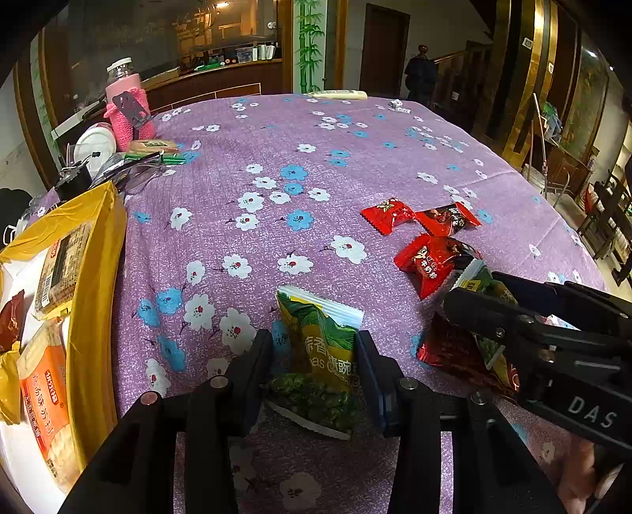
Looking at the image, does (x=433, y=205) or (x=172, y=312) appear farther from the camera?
(x=433, y=205)

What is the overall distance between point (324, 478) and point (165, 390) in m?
0.08

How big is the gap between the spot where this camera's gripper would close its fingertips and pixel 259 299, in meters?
0.04

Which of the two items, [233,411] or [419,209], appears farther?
[419,209]

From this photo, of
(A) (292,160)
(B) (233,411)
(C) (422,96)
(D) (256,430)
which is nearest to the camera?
(B) (233,411)

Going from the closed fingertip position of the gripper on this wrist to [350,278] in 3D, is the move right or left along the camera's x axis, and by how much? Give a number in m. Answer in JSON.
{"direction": "right", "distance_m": 0.024}

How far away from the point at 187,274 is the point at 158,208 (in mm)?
98

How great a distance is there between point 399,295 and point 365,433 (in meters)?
0.09

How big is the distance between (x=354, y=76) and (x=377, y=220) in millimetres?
4659

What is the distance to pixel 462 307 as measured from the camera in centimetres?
10.1

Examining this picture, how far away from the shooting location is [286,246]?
0.544 feet

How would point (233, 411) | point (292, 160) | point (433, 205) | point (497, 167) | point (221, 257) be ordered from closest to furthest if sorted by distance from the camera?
point (233, 411) < point (221, 257) < point (433, 205) < point (292, 160) < point (497, 167)

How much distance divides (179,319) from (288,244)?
0.09 metres

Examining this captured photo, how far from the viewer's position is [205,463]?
0.04 m

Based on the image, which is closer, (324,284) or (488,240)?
(324,284)

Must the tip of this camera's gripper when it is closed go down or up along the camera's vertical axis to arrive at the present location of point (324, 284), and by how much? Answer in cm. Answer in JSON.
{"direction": "up", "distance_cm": 2.7}

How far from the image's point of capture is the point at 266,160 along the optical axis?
243mm

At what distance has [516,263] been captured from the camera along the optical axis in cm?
16.7

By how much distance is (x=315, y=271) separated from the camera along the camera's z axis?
15.4 centimetres

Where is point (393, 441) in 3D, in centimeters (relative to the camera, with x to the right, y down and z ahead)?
(3.9, 8.2, 9.2)

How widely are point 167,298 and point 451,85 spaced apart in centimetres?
362.1

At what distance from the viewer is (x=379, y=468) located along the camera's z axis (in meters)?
0.08

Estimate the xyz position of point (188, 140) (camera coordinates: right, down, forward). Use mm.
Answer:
(-187, -200, 292)

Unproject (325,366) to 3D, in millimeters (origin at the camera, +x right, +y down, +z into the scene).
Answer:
(5, 38, 94)

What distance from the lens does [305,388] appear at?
9.2 cm

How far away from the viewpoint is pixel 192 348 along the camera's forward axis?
0.386 feet

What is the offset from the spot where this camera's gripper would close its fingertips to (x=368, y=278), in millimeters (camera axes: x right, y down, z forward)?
(37, -31, 23)
